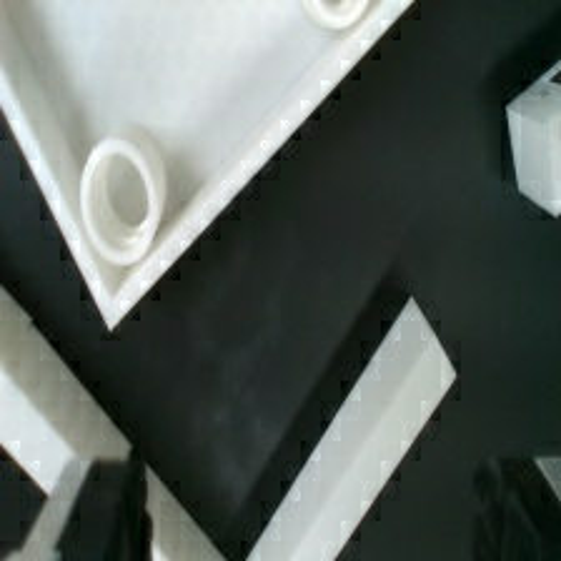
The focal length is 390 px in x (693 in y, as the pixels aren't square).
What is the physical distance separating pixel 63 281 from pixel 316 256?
136 mm

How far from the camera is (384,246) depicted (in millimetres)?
226

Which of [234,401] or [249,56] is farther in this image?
[234,401]

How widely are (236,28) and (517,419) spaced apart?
0.738 feet

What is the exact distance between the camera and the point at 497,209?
23.0 cm

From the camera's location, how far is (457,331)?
0.243m

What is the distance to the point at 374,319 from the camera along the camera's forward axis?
0.771 feet

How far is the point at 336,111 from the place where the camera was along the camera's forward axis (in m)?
0.208

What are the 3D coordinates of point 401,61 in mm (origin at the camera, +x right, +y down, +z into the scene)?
(61, -63, 207)

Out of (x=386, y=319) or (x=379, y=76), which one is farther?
(x=386, y=319)

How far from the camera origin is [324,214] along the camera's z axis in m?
0.218

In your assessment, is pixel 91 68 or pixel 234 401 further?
pixel 234 401

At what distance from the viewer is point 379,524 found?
10.49 inches

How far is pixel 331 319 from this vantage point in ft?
0.761

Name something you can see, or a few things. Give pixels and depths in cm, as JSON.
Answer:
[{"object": "long white strip", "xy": [389, 401], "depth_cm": 21.1}]

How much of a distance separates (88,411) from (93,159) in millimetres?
83

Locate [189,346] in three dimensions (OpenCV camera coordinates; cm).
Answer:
(-5.4, 2.3, 22.5)

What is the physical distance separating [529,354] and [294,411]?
0.498 feet
